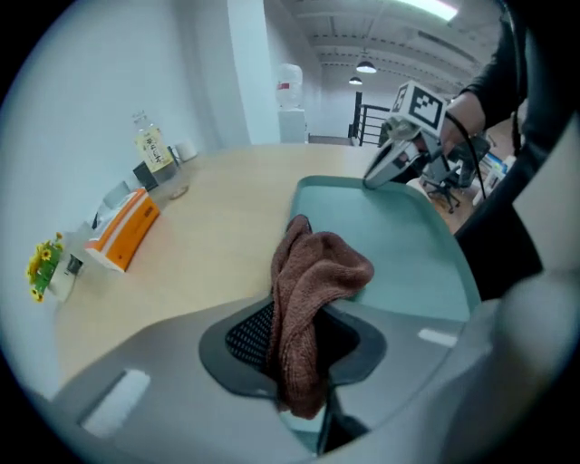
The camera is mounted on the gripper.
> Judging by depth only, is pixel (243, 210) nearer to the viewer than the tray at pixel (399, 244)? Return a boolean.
False
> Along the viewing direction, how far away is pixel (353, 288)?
About 4.3 in
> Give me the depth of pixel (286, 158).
About 14.5 in
